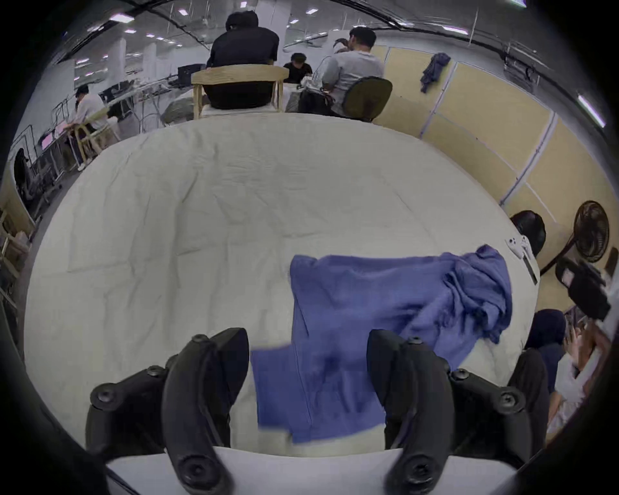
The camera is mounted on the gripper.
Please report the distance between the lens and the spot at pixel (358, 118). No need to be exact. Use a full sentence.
From the viewpoint of this photo, the spot at pixel (358, 118) is 1.14 m away.
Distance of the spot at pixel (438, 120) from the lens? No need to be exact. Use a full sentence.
The spot at pixel (438, 120) has a depth from the camera of 1.12 m.
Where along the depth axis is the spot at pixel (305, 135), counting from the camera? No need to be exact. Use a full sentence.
In camera coordinates, the spot at pixel (305, 135) has a depth of 0.50 m.
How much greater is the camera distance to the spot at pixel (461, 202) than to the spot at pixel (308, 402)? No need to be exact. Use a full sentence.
With the spot at pixel (308, 402) set to zero depth, the spot at pixel (461, 202) sits at 0.34 m.
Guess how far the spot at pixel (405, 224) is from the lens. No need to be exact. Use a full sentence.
The scene depth at the spot at pixel (405, 224) is 0.33 m.
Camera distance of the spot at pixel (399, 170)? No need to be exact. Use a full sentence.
Along the camera's viewing axis, the spot at pixel (399, 170) is 0.48 m out.
